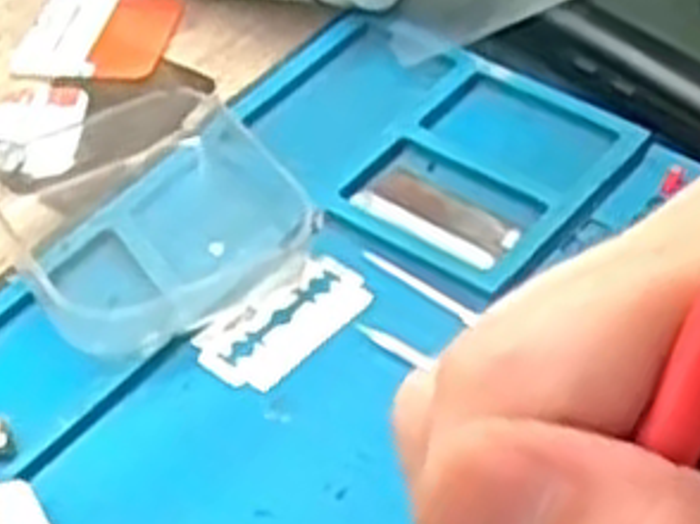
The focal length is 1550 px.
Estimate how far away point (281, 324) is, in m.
0.34
